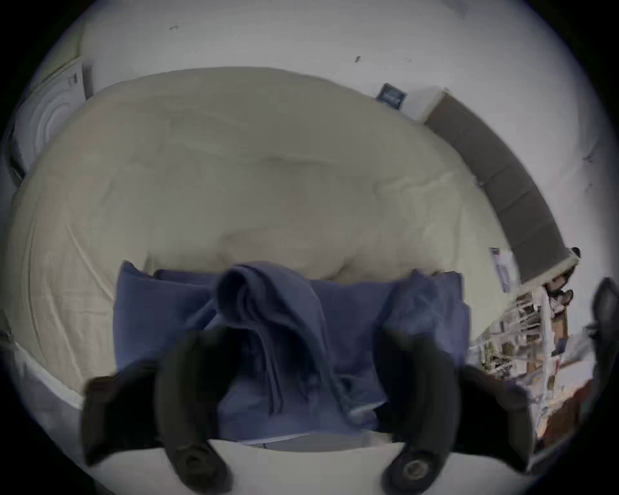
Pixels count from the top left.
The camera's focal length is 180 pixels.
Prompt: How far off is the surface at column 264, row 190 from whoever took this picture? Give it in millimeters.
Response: ~192 mm

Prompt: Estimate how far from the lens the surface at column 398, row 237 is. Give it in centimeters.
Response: ~24.1 cm

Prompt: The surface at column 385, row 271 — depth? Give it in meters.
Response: ~0.208 m

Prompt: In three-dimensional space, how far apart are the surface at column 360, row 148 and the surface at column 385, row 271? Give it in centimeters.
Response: ~25.1 cm

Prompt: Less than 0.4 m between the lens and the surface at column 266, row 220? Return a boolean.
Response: True

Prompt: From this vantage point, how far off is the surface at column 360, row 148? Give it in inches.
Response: ~12.5 in

